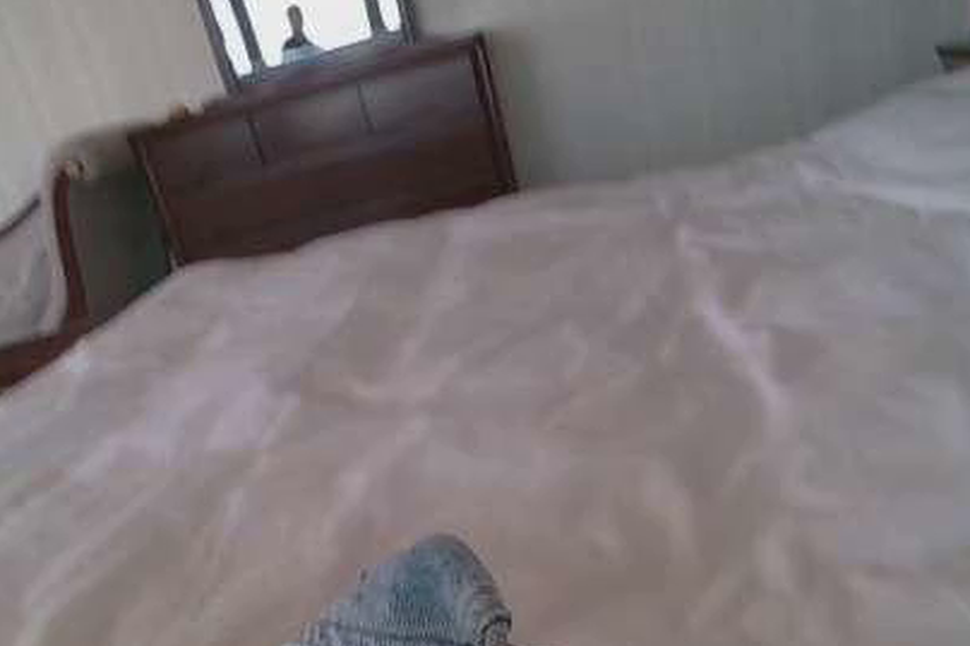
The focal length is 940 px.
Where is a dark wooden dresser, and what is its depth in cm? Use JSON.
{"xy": [392, 135], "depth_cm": 282.5}
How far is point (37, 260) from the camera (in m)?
2.900
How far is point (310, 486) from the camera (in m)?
0.652
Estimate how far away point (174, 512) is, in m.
0.670
